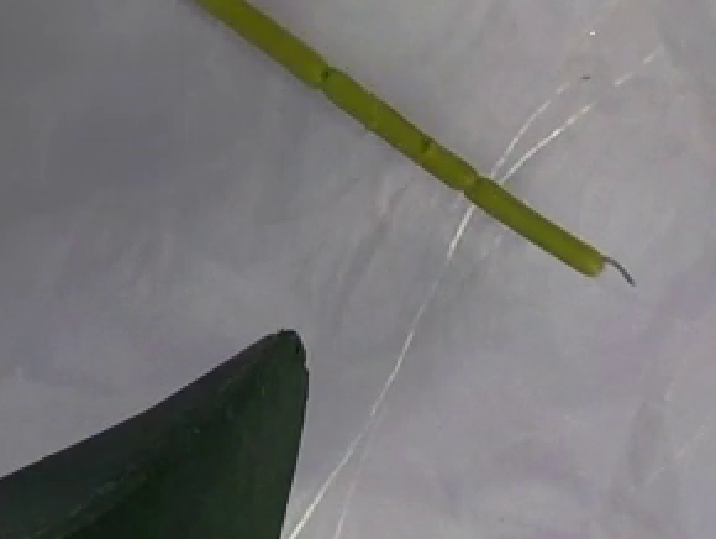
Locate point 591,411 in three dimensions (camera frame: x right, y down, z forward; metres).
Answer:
(0.058, 0.036, 0.238)

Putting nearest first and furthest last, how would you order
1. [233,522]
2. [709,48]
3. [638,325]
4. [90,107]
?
[233,522] → [90,107] → [709,48] → [638,325]

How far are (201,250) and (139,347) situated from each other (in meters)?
0.024

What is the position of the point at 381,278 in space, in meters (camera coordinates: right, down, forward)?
(0.005, 0.002, 0.208)

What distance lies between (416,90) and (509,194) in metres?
0.032

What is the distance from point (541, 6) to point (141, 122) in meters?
0.079

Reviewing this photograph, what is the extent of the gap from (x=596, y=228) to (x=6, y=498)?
152mm

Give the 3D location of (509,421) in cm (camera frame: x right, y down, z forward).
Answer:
(3.7, 3.7, 23.3)

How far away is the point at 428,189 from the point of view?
20.1cm

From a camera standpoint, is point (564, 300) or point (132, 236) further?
point (564, 300)

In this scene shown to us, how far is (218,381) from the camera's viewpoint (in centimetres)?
12.4

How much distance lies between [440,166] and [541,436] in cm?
7.9

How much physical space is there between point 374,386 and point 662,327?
7.3cm

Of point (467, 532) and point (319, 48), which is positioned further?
point (467, 532)

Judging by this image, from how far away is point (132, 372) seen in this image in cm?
20.5

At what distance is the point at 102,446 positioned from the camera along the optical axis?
10.3cm

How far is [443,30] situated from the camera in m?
0.188

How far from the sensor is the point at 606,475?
0.813ft

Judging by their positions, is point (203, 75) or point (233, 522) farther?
point (203, 75)

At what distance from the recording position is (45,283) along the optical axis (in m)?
0.192

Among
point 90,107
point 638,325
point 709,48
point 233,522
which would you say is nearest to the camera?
point 233,522

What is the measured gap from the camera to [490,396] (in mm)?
229

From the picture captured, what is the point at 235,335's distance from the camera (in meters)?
0.206
